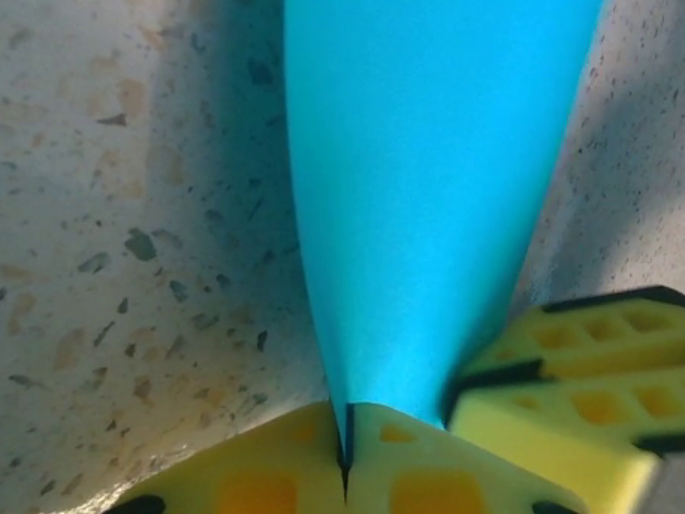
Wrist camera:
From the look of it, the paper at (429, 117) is 10 cm from the camera.
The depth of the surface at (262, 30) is 7 cm.
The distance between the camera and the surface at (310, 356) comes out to 10 cm.
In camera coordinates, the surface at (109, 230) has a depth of 7 cm.
